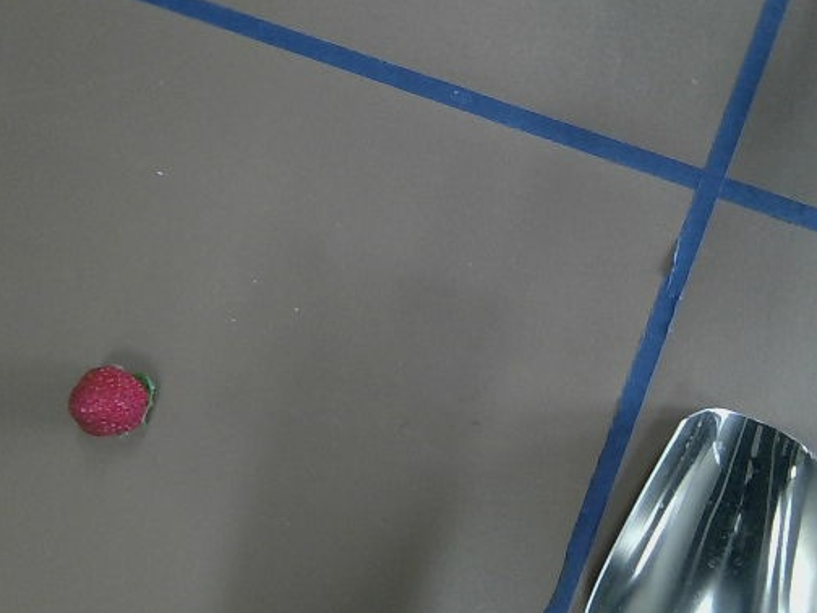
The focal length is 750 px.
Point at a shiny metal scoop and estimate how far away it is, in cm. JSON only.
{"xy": [717, 607], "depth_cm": 31.4}
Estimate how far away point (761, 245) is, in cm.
33.9
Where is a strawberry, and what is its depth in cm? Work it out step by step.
Location: (109, 401)
Opposite edges: (101, 437), (121, 368)
Span in the image = sqrt((121 - 101)^2 + (437 - 368)^2) = 72 px
True span: about 3.1 cm
Depth = focal length * true span / span in the image = 750 * 3.1 / 72 = 32.3 cm
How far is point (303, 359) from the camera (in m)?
0.345
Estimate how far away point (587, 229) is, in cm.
34.2
